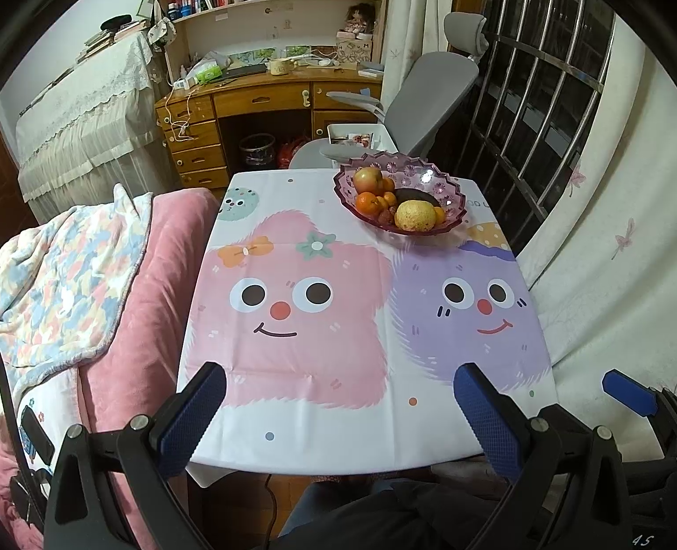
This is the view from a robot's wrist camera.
Prompt: Tell which is farther away: the red apple @ (367, 180) or the cartoon cloth @ (338, 307).
(A) the cartoon cloth
(B) the red apple
Response: (B) the red apple

Prompt: Out of the wooden desk @ (268, 99) and the grey chair @ (422, 91), which one is the farther away?
(A) the grey chair
(B) the wooden desk
Response: (B) the wooden desk

Prompt: What is the direct line distance between the wooden desk @ (268, 99) and the grey chair @ (422, 91)?
(A) 29.0 inches
(B) 15.7 inches
(C) 53.3 inches
(D) 8.5 inches
Response: (A) 29.0 inches

Prompt: I'd like the distance from the camera to the spot at (291, 62).
(A) 39.3 inches
(B) 26.5 inches
Response: (A) 39.3 inches

Prompt: What's the depth of the spot at (371, 383) in this frame?
(A) 14.6 inches
(B) 28.9 inches
Response: (A) 14.6 inches

